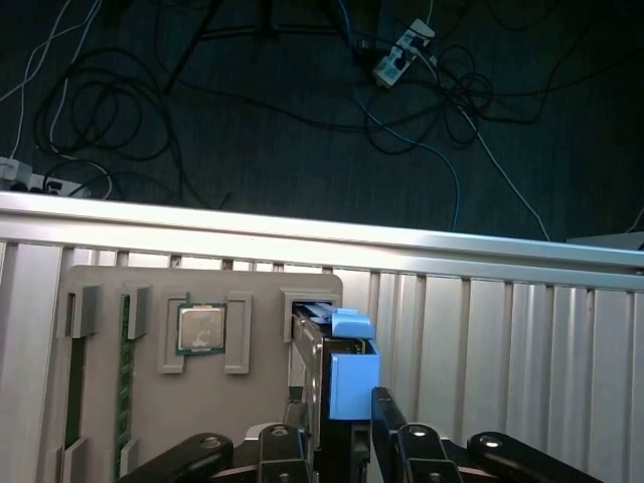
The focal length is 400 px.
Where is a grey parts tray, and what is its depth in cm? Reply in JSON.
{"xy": [131, 392], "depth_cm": 28.7}
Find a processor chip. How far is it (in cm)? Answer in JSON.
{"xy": [202, 321], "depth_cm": 29.3}
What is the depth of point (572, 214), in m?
1.267
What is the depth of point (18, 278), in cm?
29.4
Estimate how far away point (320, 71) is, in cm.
118.8
